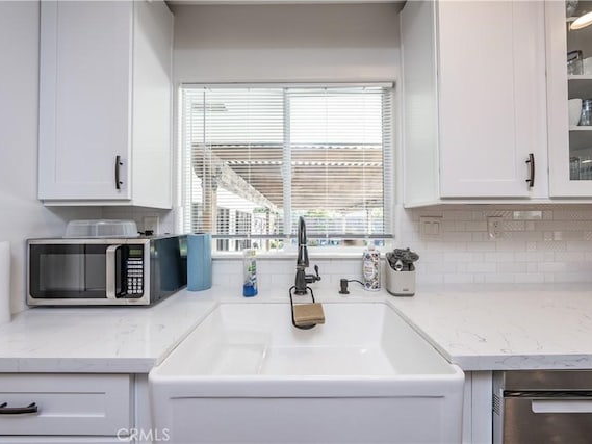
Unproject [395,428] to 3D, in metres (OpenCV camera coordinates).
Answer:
(0.25, 0.52, 0.68)

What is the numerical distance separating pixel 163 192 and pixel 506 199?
1667 millimetres

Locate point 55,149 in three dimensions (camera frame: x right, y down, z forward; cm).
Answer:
(-103, -31, 115)

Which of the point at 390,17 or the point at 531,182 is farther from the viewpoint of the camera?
the point at 390,17

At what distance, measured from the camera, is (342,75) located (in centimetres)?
154

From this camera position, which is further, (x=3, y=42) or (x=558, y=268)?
(x=558, y=268)

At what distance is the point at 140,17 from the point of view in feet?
3.94

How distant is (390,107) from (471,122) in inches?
20.4

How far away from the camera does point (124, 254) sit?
3.66 feet

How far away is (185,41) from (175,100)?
1.13ft

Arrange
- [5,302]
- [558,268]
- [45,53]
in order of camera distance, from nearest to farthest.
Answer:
[5,302] < [45,53] < [558,268]

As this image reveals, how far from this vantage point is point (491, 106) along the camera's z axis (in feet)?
3.82

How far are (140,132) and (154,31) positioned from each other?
0.54 meters

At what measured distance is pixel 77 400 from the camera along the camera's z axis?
72 cm

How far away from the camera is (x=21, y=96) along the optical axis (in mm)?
1085

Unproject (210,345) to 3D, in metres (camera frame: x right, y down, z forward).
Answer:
(-0.33, 0.48, 1.04)

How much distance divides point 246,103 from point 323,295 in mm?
1194

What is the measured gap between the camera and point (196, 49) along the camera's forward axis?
1.54 m

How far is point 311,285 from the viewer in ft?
4.88

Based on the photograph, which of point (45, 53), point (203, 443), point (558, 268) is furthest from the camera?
point (558, 268)

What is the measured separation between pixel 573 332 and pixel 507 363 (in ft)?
1.20

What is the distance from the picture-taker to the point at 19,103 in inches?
42.4

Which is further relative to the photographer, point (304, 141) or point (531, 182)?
point (304, 141)
